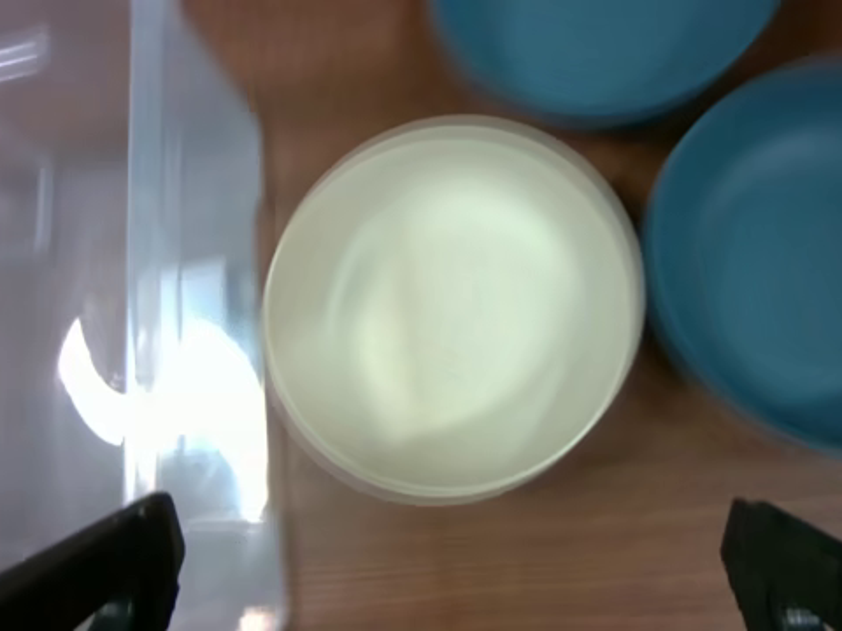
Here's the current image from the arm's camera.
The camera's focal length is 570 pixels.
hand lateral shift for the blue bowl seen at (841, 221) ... Right: 0.211 m
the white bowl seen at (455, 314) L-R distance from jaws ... Left: 0.009 m
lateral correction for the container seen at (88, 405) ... Left
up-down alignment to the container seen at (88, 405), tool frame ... Down: 0.142 m
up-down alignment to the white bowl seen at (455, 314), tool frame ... Down: 0.075 m
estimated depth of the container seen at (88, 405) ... 0.378 m
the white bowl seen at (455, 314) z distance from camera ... 0.351 m
